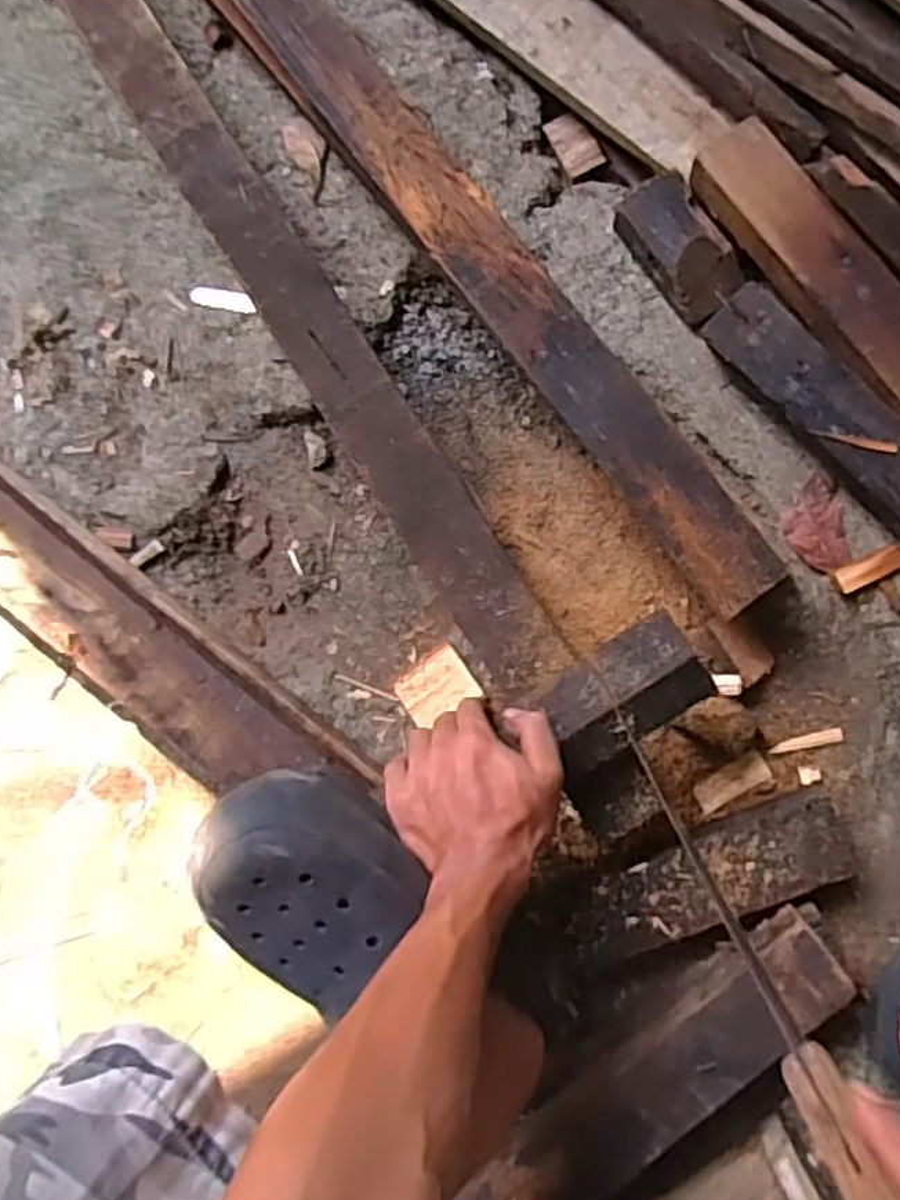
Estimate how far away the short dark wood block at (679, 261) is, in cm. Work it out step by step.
Opposite edges: (633, 188), (720, 306)
Real span ≈ 12.1 cm
Span in the image = √((720 − 633)² + (306 − 188)²) = 147 px
Focal length ≈ 890 px
Distance from the camera = focal length × real span ÷ span in the image = 890 × 12.1 ÷ 147 = 73.3 cm
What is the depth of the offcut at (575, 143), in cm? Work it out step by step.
Opposite edges: (560, 115), (591, 173)
Real span ≈ 5.8 cm
Span in the image = √((591 − 560)² + (173 − 115)²) = 66 px
Distance from the camera = focal length × real span ÷ span in the image = 890 × 5.8 ÷ 66 = 78.2 cm
